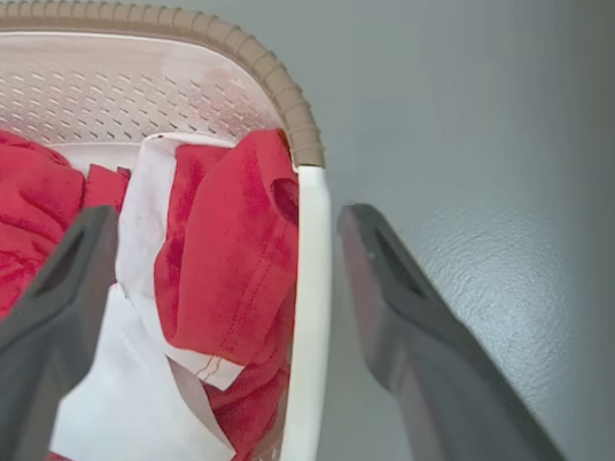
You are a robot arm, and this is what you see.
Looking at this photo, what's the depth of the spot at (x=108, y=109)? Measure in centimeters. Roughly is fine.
28 cm
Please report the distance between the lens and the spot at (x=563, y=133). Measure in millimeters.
300 mm
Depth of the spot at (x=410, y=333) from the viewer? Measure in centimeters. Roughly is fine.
9 cm
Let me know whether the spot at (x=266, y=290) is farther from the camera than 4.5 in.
Yes
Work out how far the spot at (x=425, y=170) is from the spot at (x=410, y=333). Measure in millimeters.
233 mm
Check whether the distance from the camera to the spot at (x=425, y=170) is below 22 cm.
No
